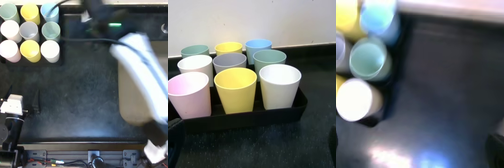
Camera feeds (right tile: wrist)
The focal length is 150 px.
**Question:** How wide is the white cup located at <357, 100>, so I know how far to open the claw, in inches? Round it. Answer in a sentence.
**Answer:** A grasp on the white cup located at <357, 100> requires a jaw opening of about 3 inches.

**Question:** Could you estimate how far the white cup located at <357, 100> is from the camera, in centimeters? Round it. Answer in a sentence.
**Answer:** The depth of the white cup located at <357, 100> is 28 centimeters.

